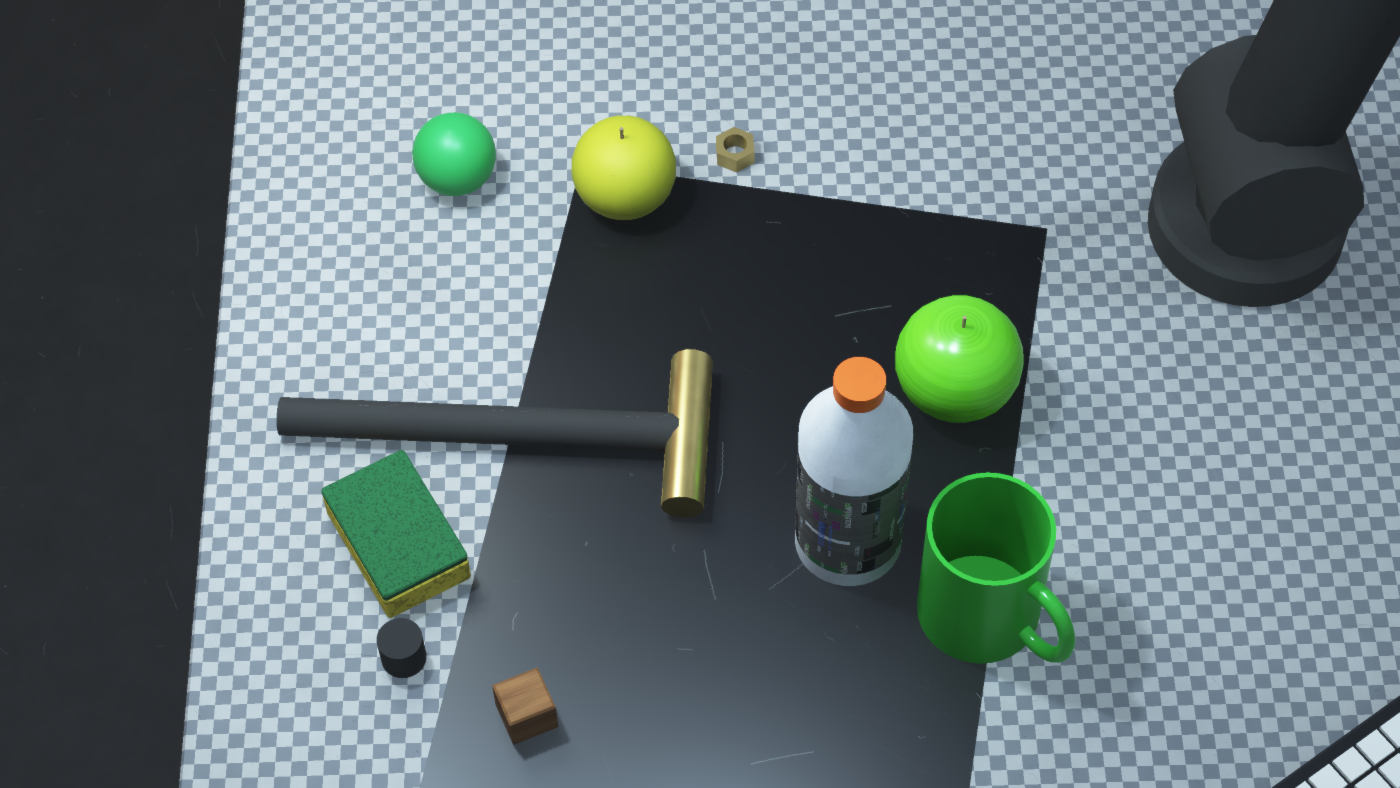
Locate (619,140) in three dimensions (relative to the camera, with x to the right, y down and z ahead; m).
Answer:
(-0.053, -0.168, 1.759)

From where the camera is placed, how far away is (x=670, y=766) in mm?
1589

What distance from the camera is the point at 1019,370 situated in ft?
5.513

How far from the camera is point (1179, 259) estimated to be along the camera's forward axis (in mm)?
1753

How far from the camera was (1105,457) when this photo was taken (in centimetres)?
170.1

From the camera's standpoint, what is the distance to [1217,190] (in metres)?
1.675

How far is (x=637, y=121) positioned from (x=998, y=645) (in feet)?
1.429

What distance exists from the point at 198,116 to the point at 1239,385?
4.791ft

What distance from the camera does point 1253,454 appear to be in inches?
66.95

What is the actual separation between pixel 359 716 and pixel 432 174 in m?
0.384

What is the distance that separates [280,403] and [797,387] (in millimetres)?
334

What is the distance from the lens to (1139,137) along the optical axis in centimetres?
183.8

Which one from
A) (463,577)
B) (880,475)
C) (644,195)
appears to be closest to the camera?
(880,475)

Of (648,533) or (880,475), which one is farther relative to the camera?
(648,533)

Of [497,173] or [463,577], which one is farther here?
[497,173]

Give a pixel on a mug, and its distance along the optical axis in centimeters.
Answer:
[990,548], 164.8 centimeters

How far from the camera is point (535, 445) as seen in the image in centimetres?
170.0

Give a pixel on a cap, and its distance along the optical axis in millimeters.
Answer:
[401,648], 1604 millimeters

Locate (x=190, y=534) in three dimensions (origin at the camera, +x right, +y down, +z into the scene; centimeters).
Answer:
(-49.4, 13.6, 257.4)
